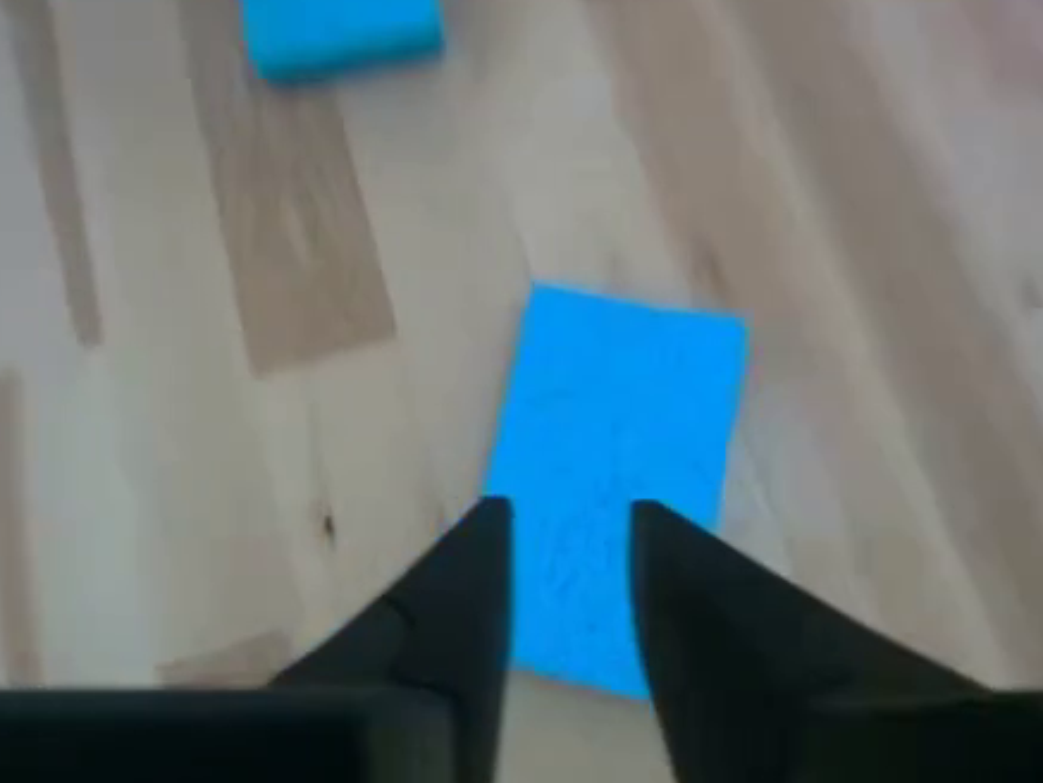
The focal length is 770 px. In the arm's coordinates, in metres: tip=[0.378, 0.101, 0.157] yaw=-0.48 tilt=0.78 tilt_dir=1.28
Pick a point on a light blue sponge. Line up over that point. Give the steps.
Light blue sponge: at (621, 407)
Going straight down, the gripper lands at: (607, 622)
Error right in the picture ~ 0.008 m
Error up in the picture ~ 0.057 m
Picture right, in the arm's axes = (cos(yaw), sin(yaw)) = (cos(-0.48), sin(-0.48)) = (0.887, -0.462)
Picture up, in the arm's axes = (-sin(yaw), cos(yaw)) = (0.462, 0.887)
Move = error right * picture right + error up * picture up = 0.008 * (0.887, -0.462) + 0.057 * (0.462, 0.887) = (0.033, 0.047) m
Target = tip + move = (0.378, 0.101) + (0.033, 0.047) = (0.411, 0.148) m
Distance to move = sqrt(0.033**2 + 0.047**2) = 0.057 m
Lined up before moving (within 0.02 m)? 0.057 >= 0.02, so no
